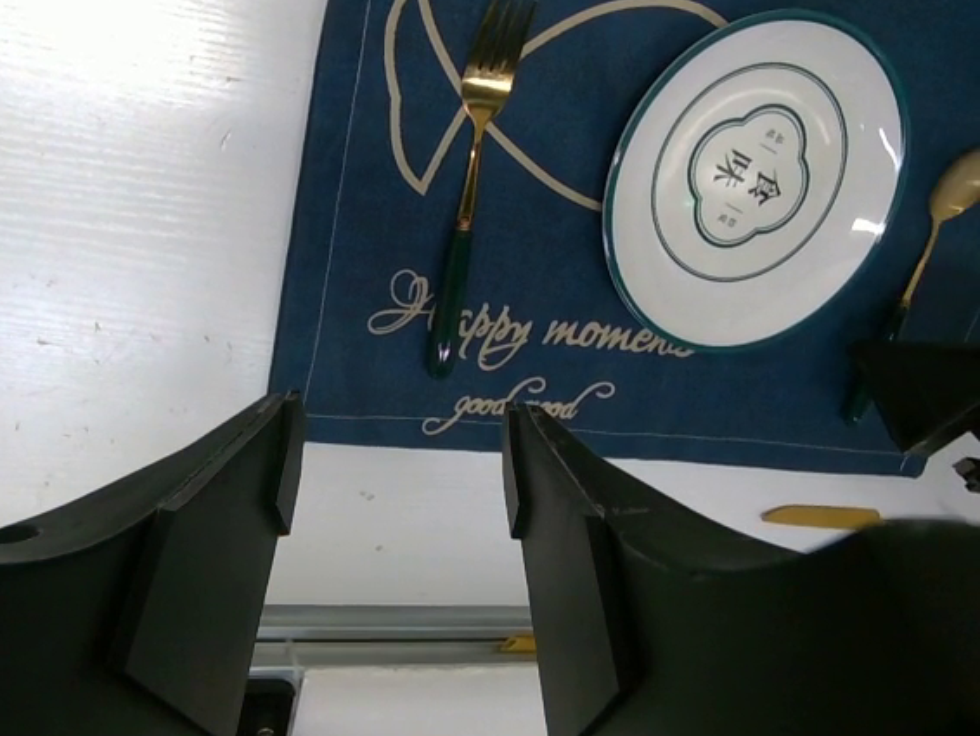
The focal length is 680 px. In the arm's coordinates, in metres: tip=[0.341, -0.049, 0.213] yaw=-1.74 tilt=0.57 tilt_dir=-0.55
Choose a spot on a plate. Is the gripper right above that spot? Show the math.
Plate: at (755, 180)
Spot straight below the gripper: (321, 231)
Offset right in the image ≈ 0.236 m
Offset up in the image ≈ 0.021 m
Image right, in the arm's axes = (cos(yaw), sin(yaw)) = (cos(-1.74), sin(-1.74)) = (-0.168, -0.986)
Image up, in the arm's axes = (-sin(yaw), cos(yaw)) = (0.986, -0.168)
Move = offset right × image right + offset up × image up = 0.236 × (-0.168, -0.986) + 0.021 × (0.986, -0.168) = (-0.019, -0.236) m
Target = tip + move = (0.341, -0.049) + (-0.019, -0.236) = (0.322, -0.285) m
Length of the move = √((-0.019)² + (-0.236)²) = 0.237 m
Lined up (within 0.02 m)? 0.237 ≥ 0.02, so no
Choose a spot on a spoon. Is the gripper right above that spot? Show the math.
Spoon: at (954, 194)
Spot straight below the gripper: (321, 231)
Offset right in the image ≈ 0.369 m
Offset up in the image ≈ 0.012 m
Image right, in the arm's axes = (cos(yaw), sin(yaw)) = (cos(-1.74), sin(-1.74)) = (-0.168, -0.986)
Image up, in the arm's axes = (-sin(yaw), cos(yaw)) = (0.986, -0.168)
Move = offset right × image right + offset up × image up = 0.369 × (-0.168, -0.986) + 0.012 × (0.986, -0.168) = (-0.050, -0.366) m
Target = tip + move = (0.341, -0.049) + (-0.050, -0.366) = (0.291, -0.415) m
Length of the move = √((-0.050)² + (-0.366)²) = 0.369 m
Lined up (within 0.02 m)? 0.369 ≥ 0.02, so no
